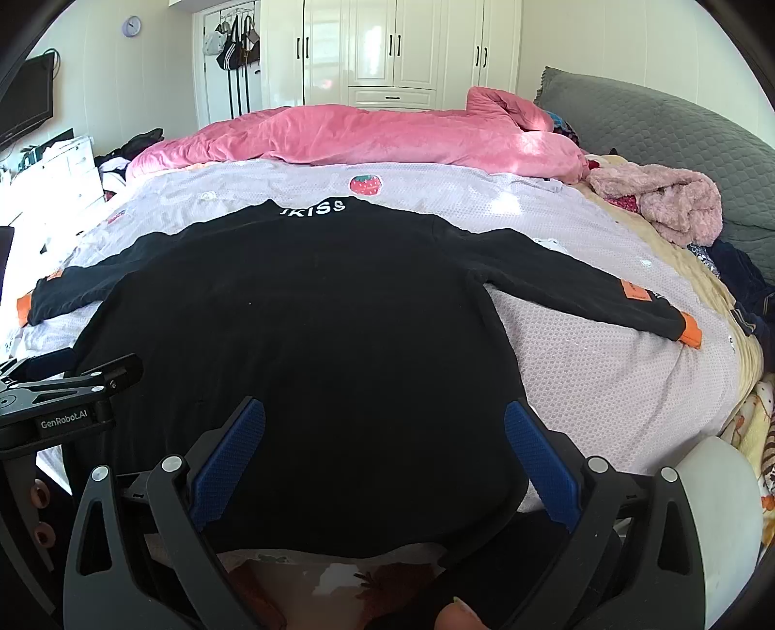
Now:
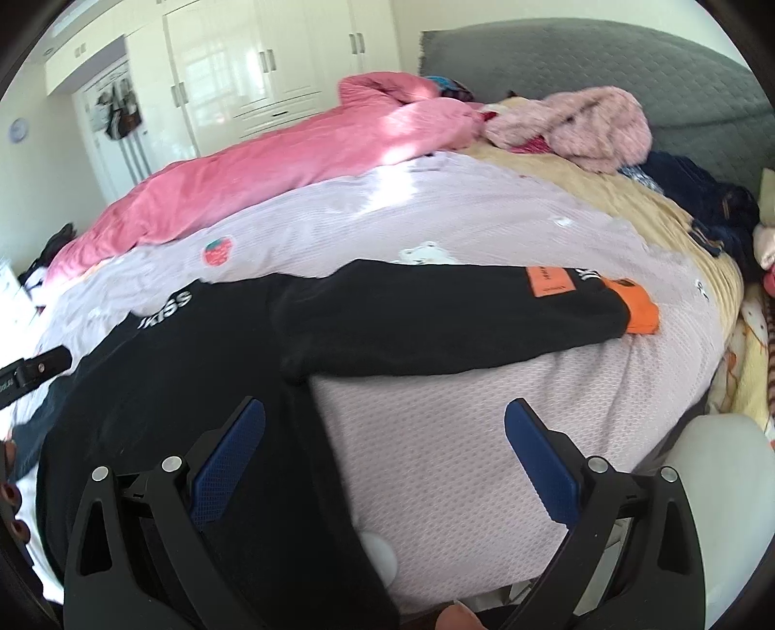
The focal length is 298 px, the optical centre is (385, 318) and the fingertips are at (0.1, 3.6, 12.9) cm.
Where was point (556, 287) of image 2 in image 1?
[639, 296]
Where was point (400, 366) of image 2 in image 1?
[552, 298]
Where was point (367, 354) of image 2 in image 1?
[529, 284]
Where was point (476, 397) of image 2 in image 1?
[598, 334]
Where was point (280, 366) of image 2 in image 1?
[467, 271]
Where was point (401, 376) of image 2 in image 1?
[551, 306]
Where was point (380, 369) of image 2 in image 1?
[539, 295]
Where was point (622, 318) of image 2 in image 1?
[680, 326]
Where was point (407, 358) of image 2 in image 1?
[555, 296]
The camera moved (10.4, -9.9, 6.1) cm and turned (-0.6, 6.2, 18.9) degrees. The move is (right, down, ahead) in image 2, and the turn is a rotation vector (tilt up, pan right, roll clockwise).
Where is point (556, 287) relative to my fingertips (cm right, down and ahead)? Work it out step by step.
Same point in image 1: (639, 296)
Lens distortion: too large to triangulate
Depth ≈ 24.4 cm
Right of the camera ≈ 16.0 cm
Down from the camera ≈ -2.9 cm
From the fingertips = (right, down, depth) − fingertips = (16.0, -2.9, 24.4) − (0.1, 3.6, 12.9) = (15.9, -6.5, 11.5) cm
Between the fingers? no
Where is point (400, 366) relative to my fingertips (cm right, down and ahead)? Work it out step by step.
Same point in image 1: (552, 298)
Lens distortion: too large to triangulate
Depth ≈ 19.9 cm
Right of the camera = (x − centre x) × depth / focal length = (400 − 385) × 19.9 / 298 = 1.0 cm
Down from the camera = (y − centre y) × depth / focal length = (366 − 318) × 19.9 / 298 = 3.2 cm
From the fingertips = (right, down, depth) − fingertips = (1.0, 3.2, 19.9) − (0.1, 3.6, 12.9) = (0.9, -0.4, 7.0) cm
Between the fingers? no
